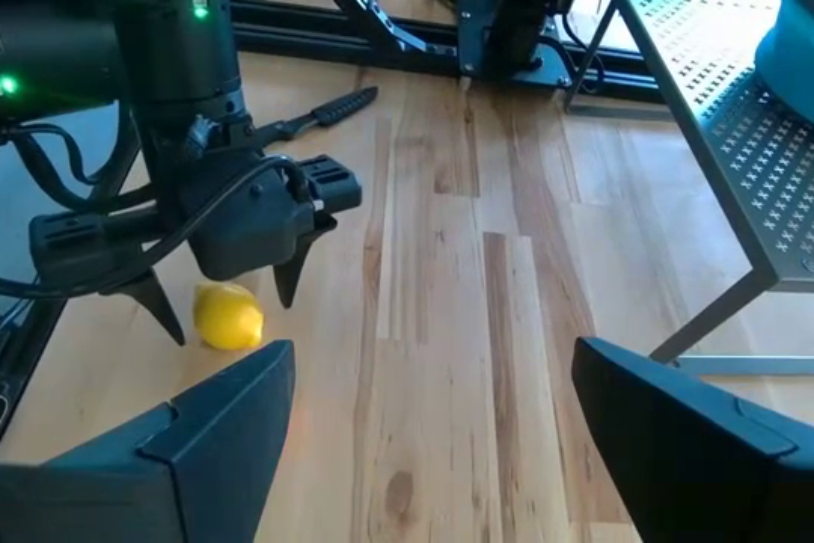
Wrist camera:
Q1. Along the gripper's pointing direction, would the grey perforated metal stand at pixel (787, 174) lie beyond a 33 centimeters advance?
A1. No.

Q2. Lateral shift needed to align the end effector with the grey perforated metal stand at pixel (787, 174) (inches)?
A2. Right 9.5 inches.

